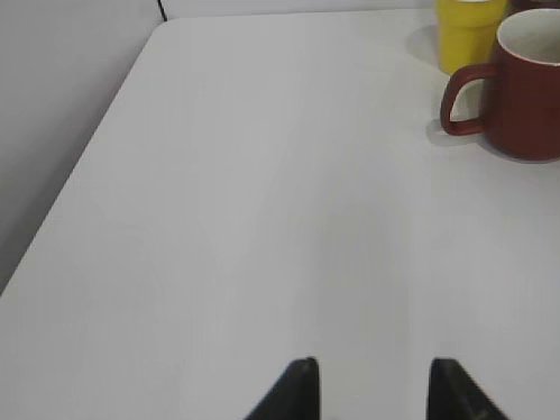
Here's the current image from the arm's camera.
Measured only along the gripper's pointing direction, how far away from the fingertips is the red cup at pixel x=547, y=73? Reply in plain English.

Roughly 11.2 in ahead of the tips.

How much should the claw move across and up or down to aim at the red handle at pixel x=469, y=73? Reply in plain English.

I'd say 2.9 in to the right and 2.0 in up.

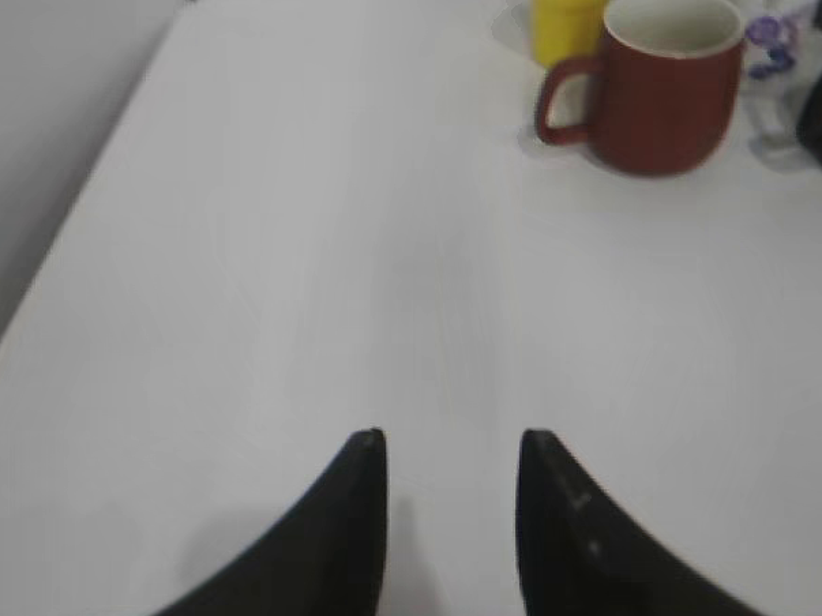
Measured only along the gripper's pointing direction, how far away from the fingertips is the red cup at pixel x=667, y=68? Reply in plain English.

Roughly 11.1 in ahead of the tips.

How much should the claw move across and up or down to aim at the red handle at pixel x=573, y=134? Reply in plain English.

I'd say 3.3 in to the right and 0.8 in up.

